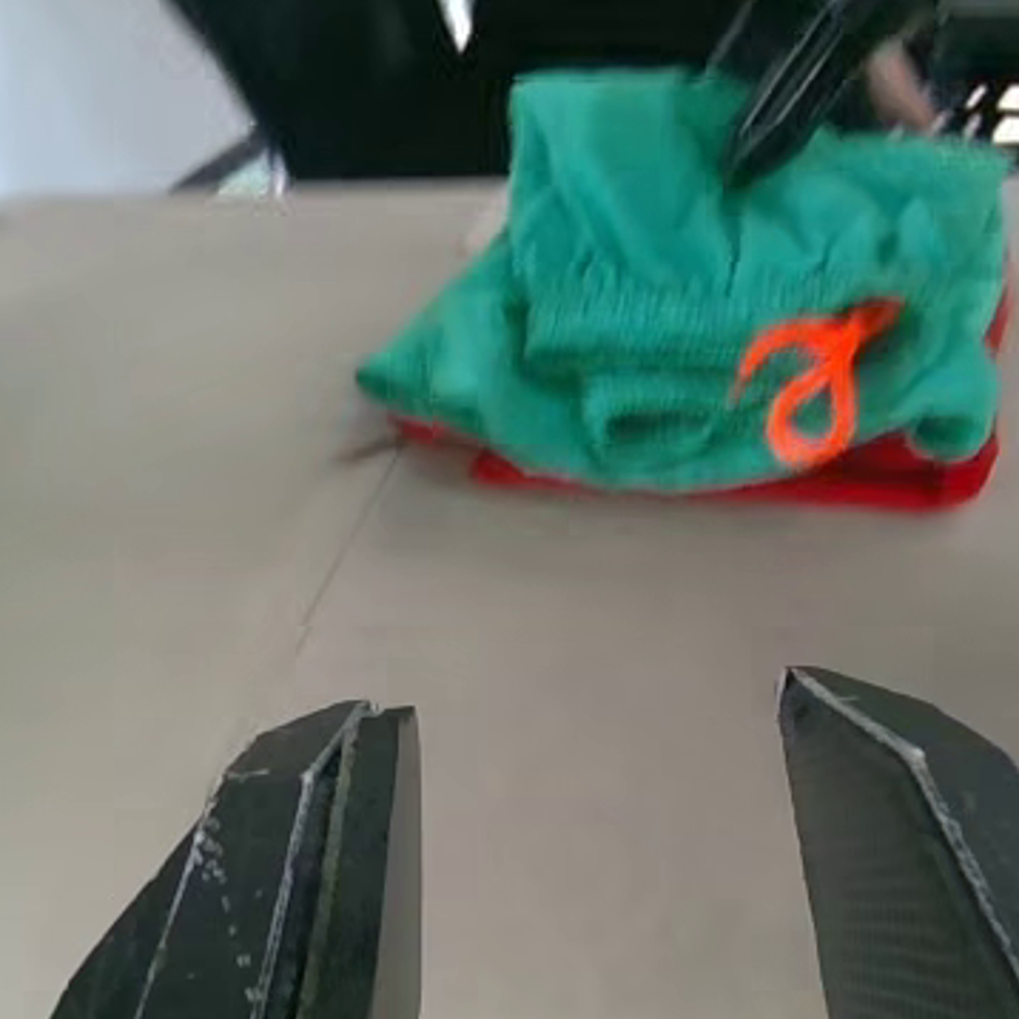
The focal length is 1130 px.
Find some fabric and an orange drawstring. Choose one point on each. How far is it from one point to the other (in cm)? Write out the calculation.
Fabric: at (587, 342), depth ≈ 38.0 cm
Orange drawstring: at (829, 342), depth ≈ 36.2 cm
Offset across the image ≈ 7.6 cm
Depth offset = 38.0 − 36.2 = 1.8 cm
Straight-line distance = √(offset across the image² + depth offset²) = √(7.6² + 1.8²) = 7.8 cm
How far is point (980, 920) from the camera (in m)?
0.062
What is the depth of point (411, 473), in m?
0.452
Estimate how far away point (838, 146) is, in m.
0.390
